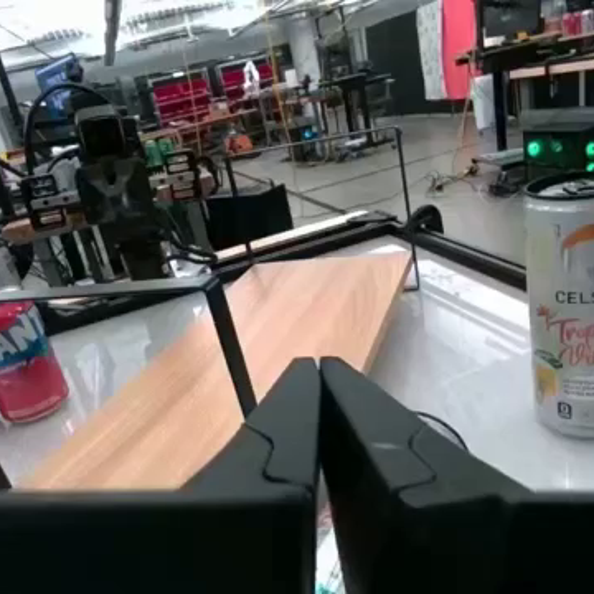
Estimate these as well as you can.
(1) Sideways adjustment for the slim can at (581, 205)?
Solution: 15.3 cm right
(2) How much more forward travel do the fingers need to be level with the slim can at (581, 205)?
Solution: 18.0 cm
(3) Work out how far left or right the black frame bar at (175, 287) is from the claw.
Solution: 4.7 cm left
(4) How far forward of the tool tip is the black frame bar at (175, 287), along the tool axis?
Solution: 9.7 cm
